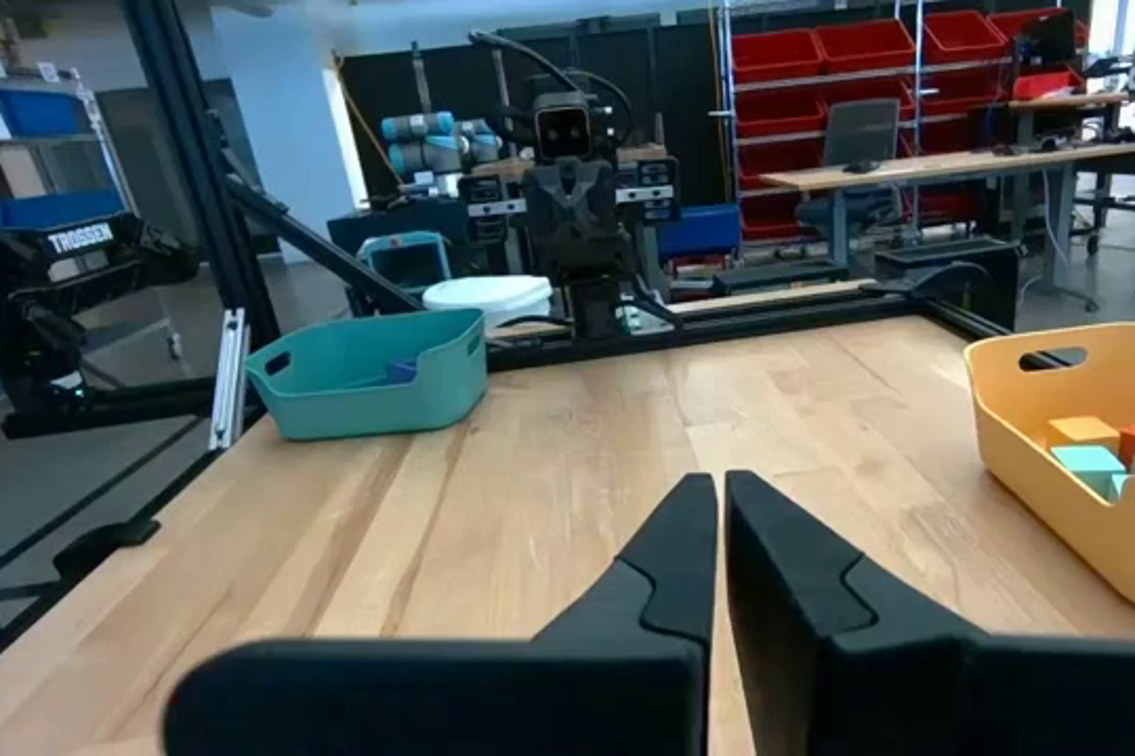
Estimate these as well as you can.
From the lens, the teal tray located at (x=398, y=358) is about 70 cm away.
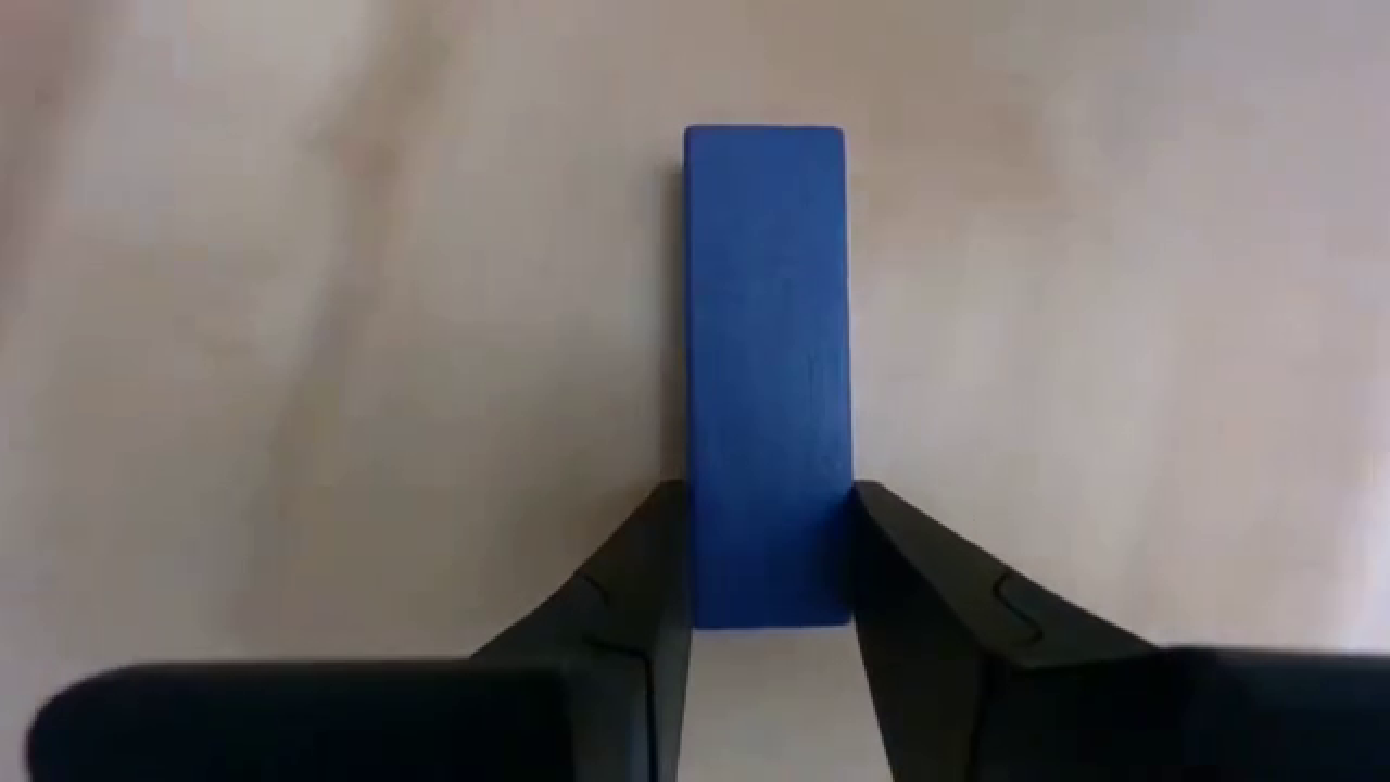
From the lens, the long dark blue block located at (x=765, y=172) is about 11 cm away.
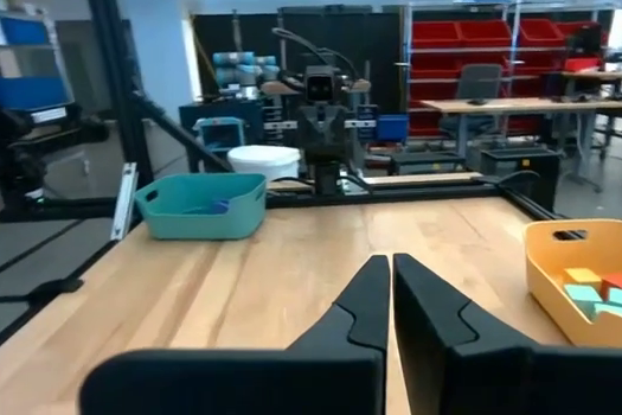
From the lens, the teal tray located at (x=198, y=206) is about 73 cm away.
